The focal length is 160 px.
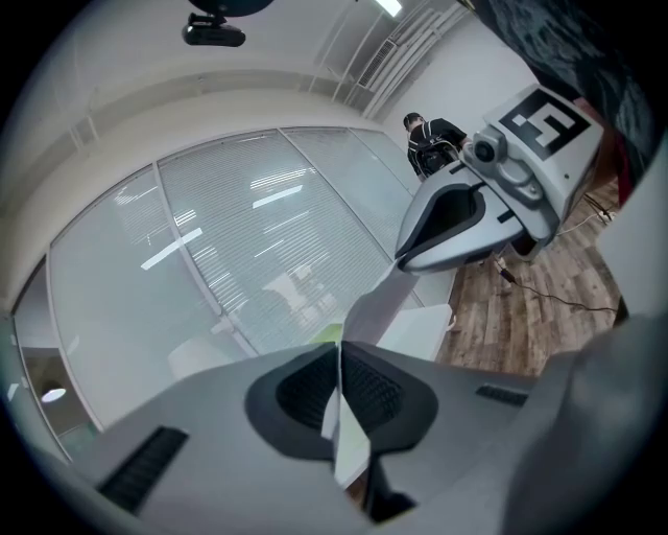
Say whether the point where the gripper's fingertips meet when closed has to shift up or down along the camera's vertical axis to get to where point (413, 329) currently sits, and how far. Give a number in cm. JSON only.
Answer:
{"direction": "down", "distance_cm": 9.2}

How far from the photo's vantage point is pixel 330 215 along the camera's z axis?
94.3 cm

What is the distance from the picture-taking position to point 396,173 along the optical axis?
4.860 feet

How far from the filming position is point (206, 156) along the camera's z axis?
669 millimetres

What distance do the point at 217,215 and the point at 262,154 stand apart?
0.527 meters

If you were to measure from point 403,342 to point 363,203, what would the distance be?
1008mm

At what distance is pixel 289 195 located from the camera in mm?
851

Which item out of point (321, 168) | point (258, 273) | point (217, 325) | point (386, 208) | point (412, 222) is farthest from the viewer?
point (386, 208)

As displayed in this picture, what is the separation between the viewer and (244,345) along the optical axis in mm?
559

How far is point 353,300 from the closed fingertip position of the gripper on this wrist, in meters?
0.770

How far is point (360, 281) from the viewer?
0.915m

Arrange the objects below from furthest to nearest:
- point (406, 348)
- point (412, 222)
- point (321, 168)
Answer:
point (321, 168), point (406, 348), point (412, 222)

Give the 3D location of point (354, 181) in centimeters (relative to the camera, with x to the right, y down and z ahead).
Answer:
(15.1, -66.7, 113.0)

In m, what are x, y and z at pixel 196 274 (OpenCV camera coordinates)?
(-0.587, 0.029, 0.547)

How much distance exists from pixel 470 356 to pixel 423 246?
1.117 meters

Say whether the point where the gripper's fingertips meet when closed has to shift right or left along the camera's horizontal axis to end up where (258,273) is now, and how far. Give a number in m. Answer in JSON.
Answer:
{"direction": "left", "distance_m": 0.359}

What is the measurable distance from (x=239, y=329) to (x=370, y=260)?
2.641ft

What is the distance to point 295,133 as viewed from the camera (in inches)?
40.21

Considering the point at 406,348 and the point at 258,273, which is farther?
the point at 258,273

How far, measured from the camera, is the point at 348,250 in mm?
933

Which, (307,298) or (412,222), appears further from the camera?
(307,298)

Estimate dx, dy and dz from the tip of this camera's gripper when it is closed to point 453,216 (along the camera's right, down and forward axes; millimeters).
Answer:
(107, -103, 19)

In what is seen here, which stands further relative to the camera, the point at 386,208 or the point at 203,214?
the point at 386,208

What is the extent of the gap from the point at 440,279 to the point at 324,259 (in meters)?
1.177

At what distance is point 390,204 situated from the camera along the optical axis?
4.104 feet

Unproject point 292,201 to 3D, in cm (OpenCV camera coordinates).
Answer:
(-24.1, -38.0, 85.1)

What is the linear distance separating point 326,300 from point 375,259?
0.432 meters
